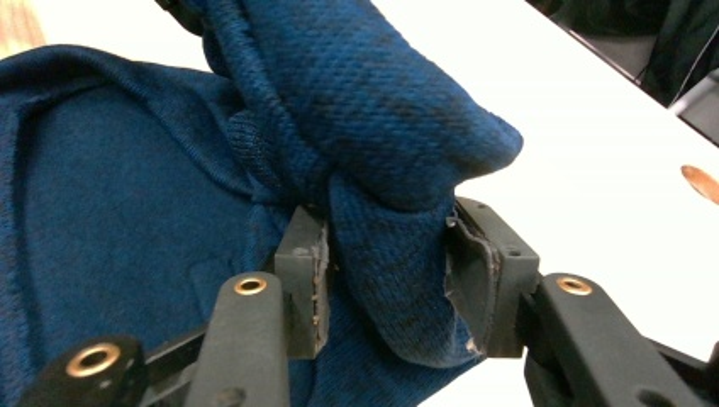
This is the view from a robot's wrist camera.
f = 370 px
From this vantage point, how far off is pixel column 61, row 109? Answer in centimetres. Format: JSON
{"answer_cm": 18.6}
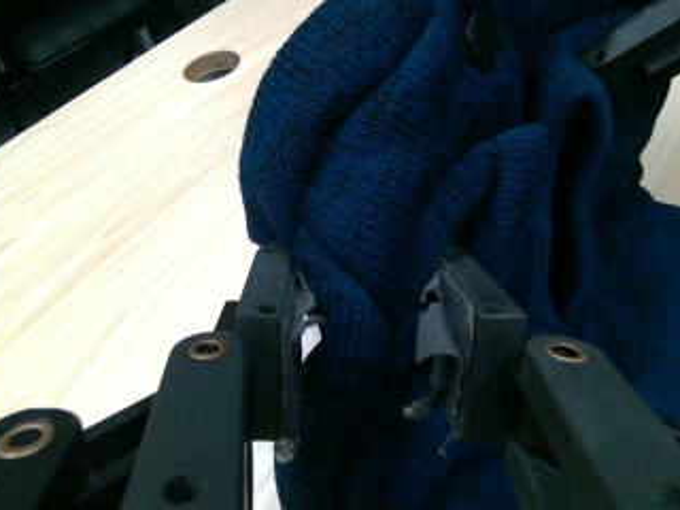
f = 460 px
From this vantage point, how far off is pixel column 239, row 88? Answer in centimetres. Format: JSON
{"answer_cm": 36.5}
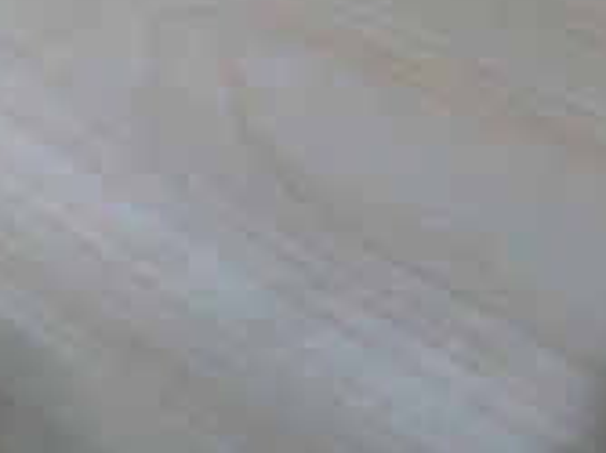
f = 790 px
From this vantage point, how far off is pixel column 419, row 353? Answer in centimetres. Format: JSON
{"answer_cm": 10.8}
